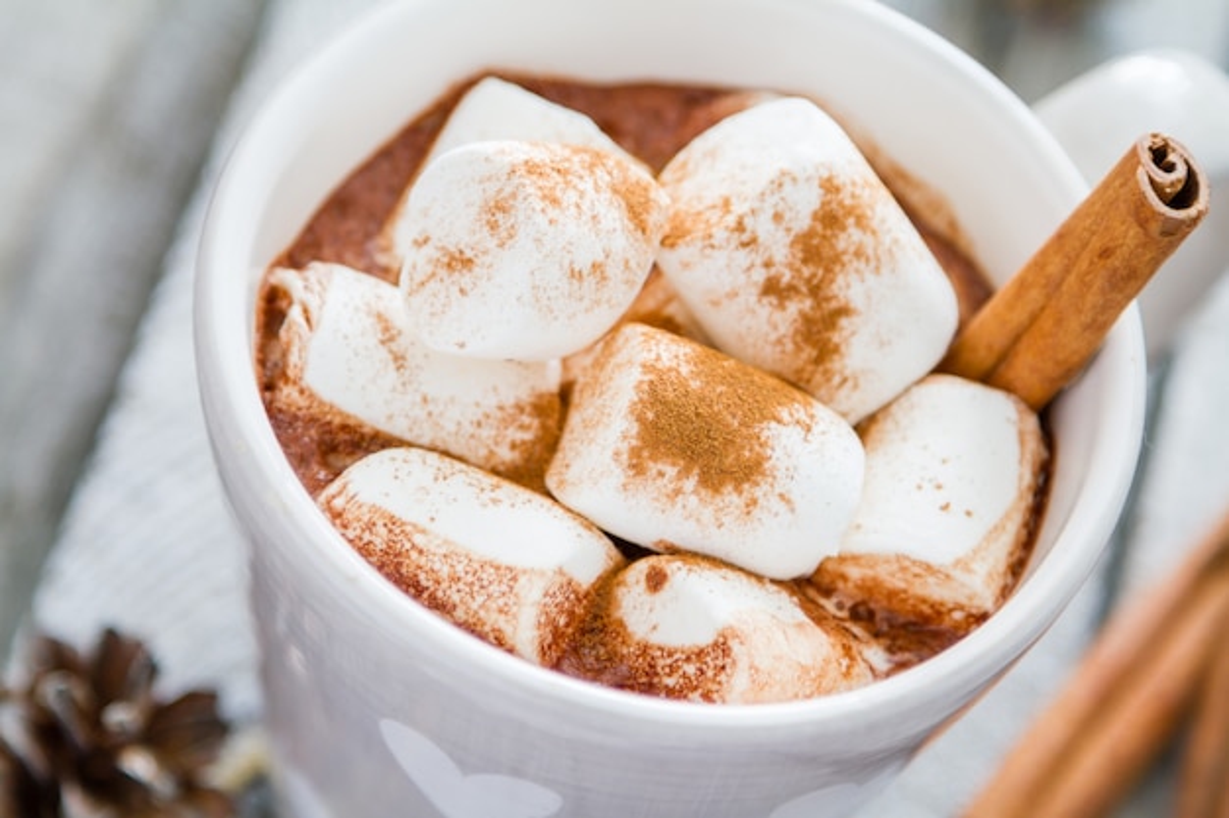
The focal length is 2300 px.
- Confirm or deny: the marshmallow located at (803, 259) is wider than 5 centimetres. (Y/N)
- N.
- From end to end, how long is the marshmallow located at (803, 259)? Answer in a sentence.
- In the real world, the longest dimension of the marshmallow located at (803, 259) is about 3.0 centimetres.
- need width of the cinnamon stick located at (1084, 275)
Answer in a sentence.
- To grasp the cinnamon stick located at (1084, 275), the gripper must open about 0.9 centimetres.
